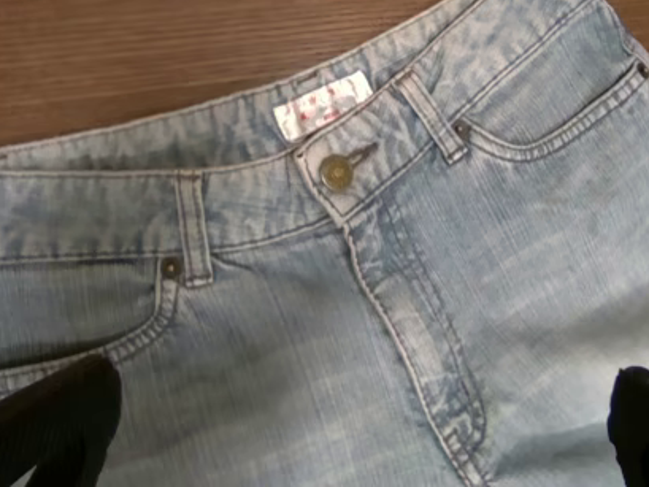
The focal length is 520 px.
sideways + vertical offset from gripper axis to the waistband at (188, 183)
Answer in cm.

8.7 centimeters to the left, 2.9 centimeters down.

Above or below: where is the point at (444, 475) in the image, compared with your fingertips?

Below.

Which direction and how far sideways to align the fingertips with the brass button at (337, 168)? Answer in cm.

1.6 centimeters to the left.

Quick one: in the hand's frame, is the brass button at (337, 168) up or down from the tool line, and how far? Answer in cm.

2.7 centimeters down.

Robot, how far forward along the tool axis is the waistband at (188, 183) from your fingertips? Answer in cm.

15.7 centimeters.

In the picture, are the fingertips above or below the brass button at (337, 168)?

Below.

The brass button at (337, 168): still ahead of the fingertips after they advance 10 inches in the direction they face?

No.

